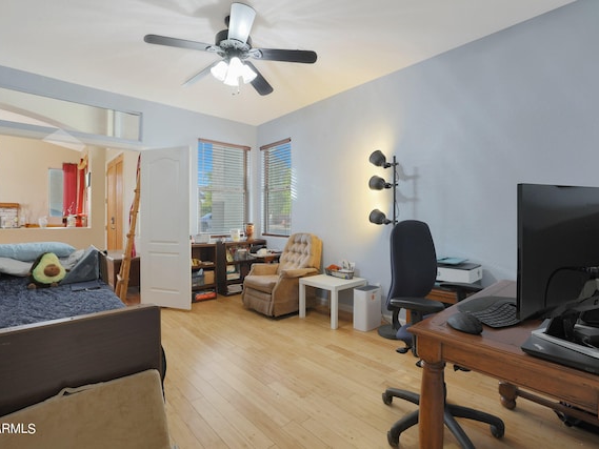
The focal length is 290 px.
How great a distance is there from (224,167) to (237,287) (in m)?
2.01

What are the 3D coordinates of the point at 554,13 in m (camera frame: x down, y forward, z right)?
(-1.64, 2.30, 1.98)

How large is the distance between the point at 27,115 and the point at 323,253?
13.4 feet

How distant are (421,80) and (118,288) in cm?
447

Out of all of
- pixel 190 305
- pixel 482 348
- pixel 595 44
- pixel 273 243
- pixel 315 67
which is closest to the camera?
pixel 482 348

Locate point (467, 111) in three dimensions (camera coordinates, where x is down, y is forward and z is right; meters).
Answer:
(-1.06, 2.77, 1.58)

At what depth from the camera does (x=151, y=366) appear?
1.23 meters

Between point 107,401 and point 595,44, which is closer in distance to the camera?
point 107,401

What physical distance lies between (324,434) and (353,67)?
3.31m

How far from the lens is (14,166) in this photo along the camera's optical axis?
6.22m

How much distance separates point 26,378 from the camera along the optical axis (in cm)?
96

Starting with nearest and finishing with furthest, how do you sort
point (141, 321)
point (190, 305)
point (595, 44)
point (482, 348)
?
point (482, 348) < point (141, 321) < point (595, 44) < point (190, 305)

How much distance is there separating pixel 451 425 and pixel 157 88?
14.4ft

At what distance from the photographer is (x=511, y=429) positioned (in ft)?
5.52

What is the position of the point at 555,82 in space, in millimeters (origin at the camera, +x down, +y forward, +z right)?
(-1110, 2308, 1995)

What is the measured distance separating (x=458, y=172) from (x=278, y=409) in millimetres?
2555

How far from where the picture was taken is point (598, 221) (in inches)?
40.3

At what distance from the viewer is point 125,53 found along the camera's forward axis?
2889 millimetres

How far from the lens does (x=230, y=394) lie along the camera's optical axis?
2004mm

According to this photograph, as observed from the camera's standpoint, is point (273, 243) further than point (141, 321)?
Yes

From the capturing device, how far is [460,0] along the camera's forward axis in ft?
7.13

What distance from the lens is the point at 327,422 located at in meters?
1.74

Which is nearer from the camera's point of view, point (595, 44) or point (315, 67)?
point (595, 44)
